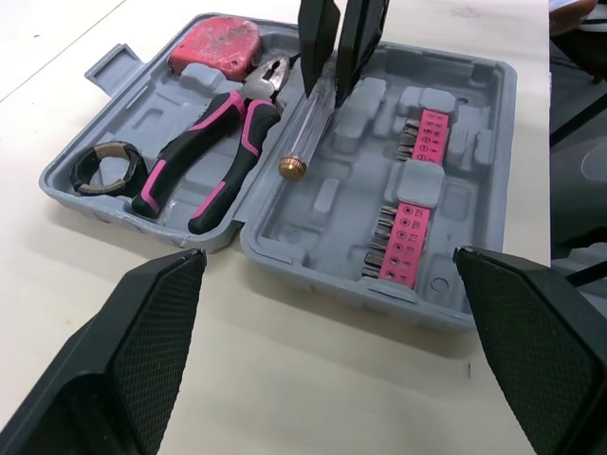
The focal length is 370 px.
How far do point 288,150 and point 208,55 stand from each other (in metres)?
0.149

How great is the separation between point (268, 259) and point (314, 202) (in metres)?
0.049

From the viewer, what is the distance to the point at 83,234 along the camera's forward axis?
0.216 m

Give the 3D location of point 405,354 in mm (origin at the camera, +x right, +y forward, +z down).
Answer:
(48, 165, 57)

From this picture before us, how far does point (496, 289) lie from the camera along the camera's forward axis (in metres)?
0.082

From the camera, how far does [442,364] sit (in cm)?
16.2

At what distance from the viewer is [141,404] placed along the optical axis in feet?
0.212

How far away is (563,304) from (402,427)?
0.358ft

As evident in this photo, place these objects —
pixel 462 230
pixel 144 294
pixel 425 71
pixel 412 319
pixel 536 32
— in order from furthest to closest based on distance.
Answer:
pixel 536 32 > pixel 425 71 > pixel 462 230 > pixel 412 319 > pixel 144 294

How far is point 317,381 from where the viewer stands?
16.2 cm

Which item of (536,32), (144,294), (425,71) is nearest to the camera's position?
(144,294)

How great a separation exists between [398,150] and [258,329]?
12.9 cm

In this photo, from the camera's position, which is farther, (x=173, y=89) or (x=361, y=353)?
(x=173, y=89)

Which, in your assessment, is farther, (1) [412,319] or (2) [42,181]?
(2) [42,181]

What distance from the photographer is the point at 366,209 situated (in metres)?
0.199

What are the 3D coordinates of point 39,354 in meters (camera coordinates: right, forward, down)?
(-0.124, 0.180, 0.062)

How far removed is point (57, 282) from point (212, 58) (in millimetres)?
183

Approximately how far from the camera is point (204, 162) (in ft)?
0.739

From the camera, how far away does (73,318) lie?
18.9 cm

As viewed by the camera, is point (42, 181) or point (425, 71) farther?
point (425, 71)

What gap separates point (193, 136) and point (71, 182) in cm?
7.4

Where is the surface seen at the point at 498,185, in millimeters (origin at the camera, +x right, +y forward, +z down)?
(104, 191, -21)

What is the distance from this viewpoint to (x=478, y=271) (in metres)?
0.090
